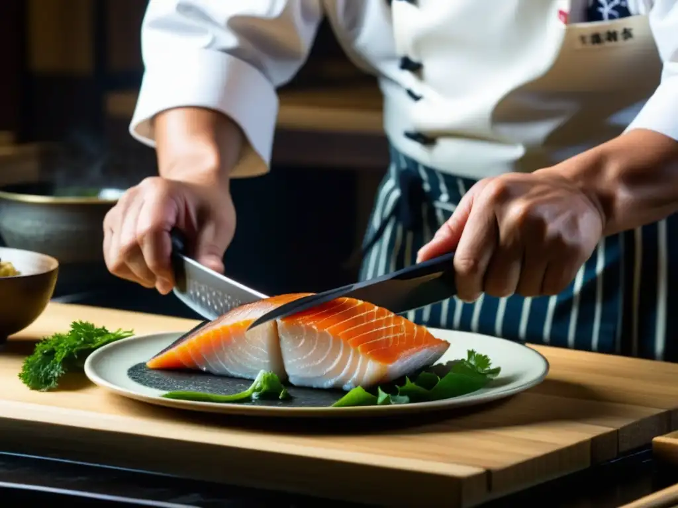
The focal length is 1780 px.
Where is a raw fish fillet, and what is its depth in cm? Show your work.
Position in the image: (309, 344)
Edge pixels: (146, 364), (447, 344)
Size in the image = √((447 - 146)² + (364 - 344)²) = 302 px
Physical size ≈ 18.6 cm
Distance = focal length × physical size / size in the image = 1780 × 18.6 / 302 = 109.6 cm
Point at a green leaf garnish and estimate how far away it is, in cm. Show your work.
Position in the image: (430, 385)
Edge pixels: (332, 406), (500, 368)
Size in the image = √((500 - 332)² + (406 - 368)²) = 172 px
Physical size ≈ 10.3 cm
Distance = focal length × physical size / size in the image = 1780 × 10.3 / 172 = 106.6 cm
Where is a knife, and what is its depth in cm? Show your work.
Position in the image: (386, 289)
Edge pixels: (249, 326), (453, 277)
Size in the image = √((453 - 249)² + (326 - 277)²) = 210 px
Physical size ≈ 13.2 cm
Distance = focal length × physical size / size in the image = 1780 × 13.2 / 210 = 111.9 cm
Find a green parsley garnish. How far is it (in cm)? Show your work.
Position in the image: (65, 354)
Edge pixels: (22, 379), (132, 331)
Size in the image = √((132 - 22)² + (379 - 331)²) = 120 px
Physical size ≈ 7.7 cm
Distance = focal length × physical size / size in the image = 1780 × 7.7 / 120 = 114.2 cm
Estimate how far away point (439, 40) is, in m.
1.415
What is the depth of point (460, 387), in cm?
107.0
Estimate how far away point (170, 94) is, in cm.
138.4
